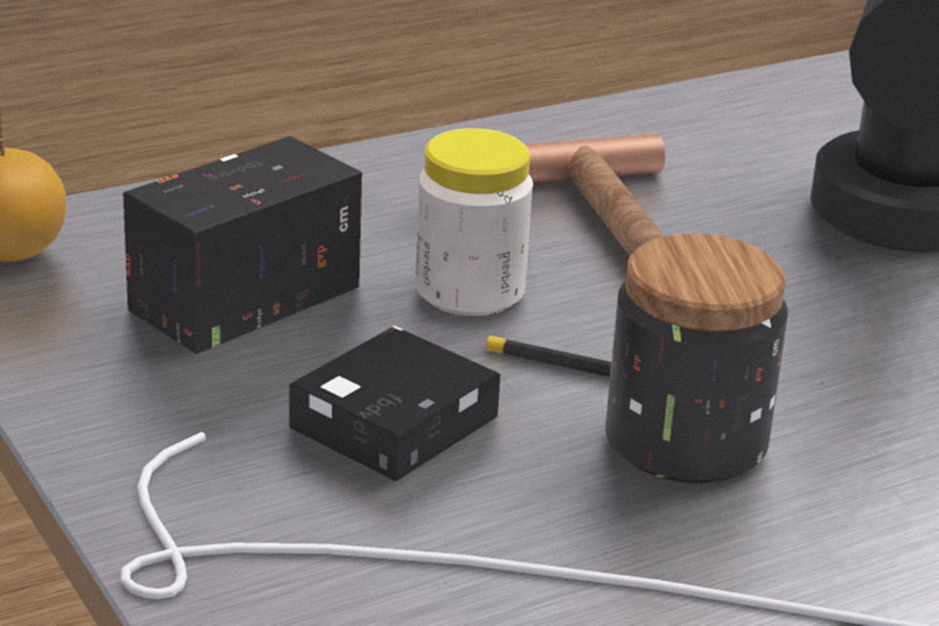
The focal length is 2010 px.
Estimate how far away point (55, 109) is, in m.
3.128
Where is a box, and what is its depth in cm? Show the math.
Location: (394, 402)
Edges: (318, 368), (467, 436)
Size in pixels = √((467 - 318)² + (436 - 368)²) = 164 px
True size ≈ 8.5 cm
Depth = focal length · true size / size in pixels = 2010 · 8.5 / 164 = 104.2 cm
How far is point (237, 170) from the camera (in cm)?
113.9
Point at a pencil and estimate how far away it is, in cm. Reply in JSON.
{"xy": [549, 356], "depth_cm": 111.4}
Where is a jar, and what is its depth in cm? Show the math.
Location: (696, 357)
Edges: (677, 481), (713, 234)
Size in pixels = √((713 - 677)² + (481 - 234)²) = 250 px
True size ≈ 12.8 cm
Depth = focal length · true size / size in pixels = 2010 · 12.8 / 250 = 102.9 cm
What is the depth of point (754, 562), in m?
0.965
